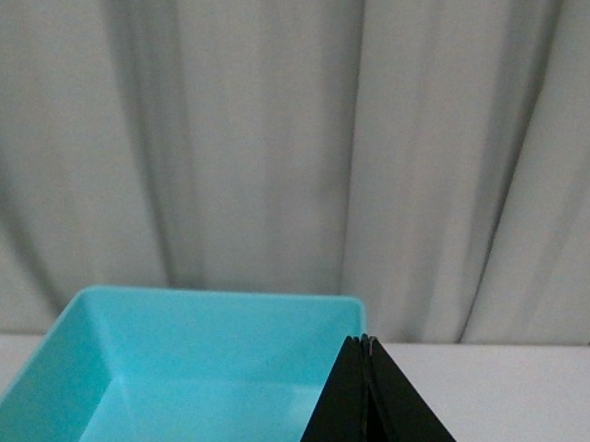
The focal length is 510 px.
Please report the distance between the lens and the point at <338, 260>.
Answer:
44.8 centimetres
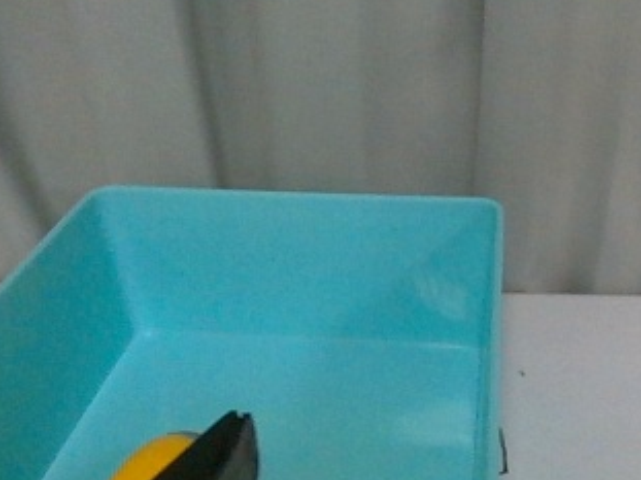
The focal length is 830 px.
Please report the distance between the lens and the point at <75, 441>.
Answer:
46.6 centimetres
